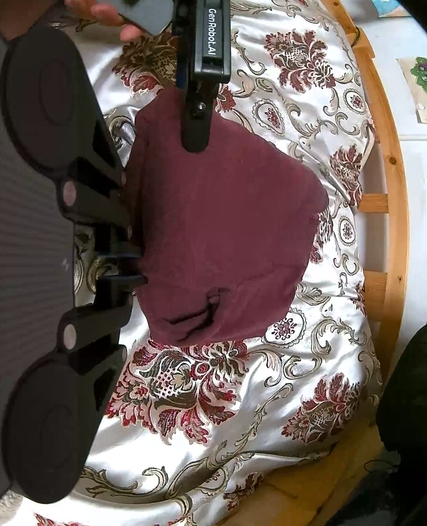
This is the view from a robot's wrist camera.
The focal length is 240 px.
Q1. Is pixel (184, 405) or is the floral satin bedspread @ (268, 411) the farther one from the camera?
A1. the floral satin bedspread @ (268, 411)

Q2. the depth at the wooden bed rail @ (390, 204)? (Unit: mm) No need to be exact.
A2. 427 millimeters

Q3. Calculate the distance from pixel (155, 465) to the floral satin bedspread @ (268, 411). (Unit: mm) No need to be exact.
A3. 202 millimeters

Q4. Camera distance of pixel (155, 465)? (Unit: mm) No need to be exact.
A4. 174 millimeters

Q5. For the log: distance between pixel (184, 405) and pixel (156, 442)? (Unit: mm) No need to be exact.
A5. 51 millimeters

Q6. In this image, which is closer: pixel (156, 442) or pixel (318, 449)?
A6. pixel (156, 442)

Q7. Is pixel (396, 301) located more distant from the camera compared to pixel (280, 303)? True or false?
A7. true

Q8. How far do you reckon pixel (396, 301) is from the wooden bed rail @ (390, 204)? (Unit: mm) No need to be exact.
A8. 226 millimeters

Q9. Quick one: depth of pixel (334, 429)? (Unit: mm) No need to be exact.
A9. 328 millimeters

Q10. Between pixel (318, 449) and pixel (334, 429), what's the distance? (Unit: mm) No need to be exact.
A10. 55 millimeters

